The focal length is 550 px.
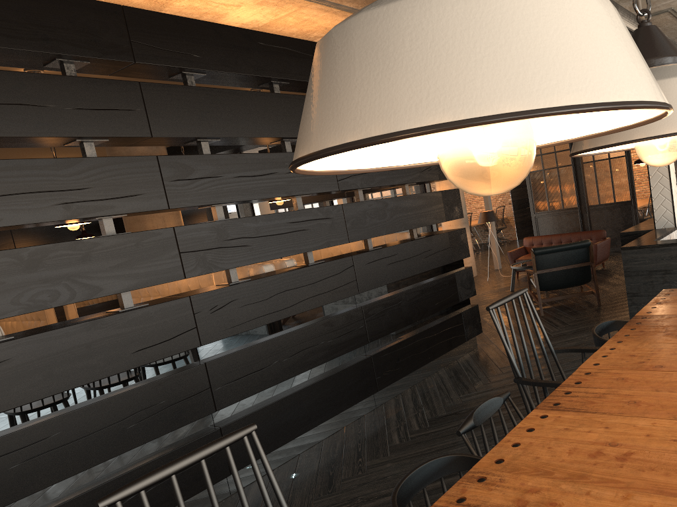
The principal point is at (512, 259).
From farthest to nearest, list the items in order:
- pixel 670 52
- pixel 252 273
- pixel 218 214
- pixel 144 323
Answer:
pixel 252 273, pixel 218 214, pixel 144 323, pixel 670 52

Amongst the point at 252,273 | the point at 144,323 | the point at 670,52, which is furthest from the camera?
the point at 252,273

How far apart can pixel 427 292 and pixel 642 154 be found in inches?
152

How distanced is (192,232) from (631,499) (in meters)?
2.84

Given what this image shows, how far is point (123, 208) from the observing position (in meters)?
2.78

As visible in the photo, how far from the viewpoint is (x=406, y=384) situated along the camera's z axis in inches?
179

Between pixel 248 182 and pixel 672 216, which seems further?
pixel 672 216

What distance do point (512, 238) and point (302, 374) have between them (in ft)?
40.8

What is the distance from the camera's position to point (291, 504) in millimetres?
3004

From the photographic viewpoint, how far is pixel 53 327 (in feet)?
8.48

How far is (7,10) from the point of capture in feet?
7.97

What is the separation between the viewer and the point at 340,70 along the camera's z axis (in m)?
0.41

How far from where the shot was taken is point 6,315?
92.8 inches

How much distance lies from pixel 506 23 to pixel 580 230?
1057cm

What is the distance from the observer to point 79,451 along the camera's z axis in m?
2.55

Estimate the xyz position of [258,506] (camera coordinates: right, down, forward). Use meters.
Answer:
(-1.40, 1.37, 3.04)

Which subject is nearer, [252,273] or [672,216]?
[252,273]

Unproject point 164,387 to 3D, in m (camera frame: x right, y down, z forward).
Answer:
(-1.83, 0.67, 2.88)

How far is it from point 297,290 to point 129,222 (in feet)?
9.50

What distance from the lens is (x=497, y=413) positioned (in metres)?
3.79

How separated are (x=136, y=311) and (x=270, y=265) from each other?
3.54ft

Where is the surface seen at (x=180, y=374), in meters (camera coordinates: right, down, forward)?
(-1.79, 0.62, 2.96)
